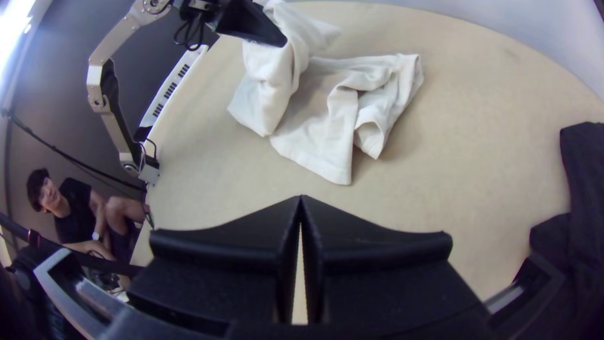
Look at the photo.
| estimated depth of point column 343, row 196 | 24.9 centimetres |
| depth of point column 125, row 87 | 102.2 centimetres |
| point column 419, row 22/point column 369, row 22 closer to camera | point column 419, row 22 |
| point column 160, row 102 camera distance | 102.1 centimetres |
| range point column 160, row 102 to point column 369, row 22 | 115.4 centimetres |
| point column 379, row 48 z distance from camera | 31.0 centimetres |
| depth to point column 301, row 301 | 21.3 centimetres |
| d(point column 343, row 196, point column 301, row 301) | 14.3 centimetres |
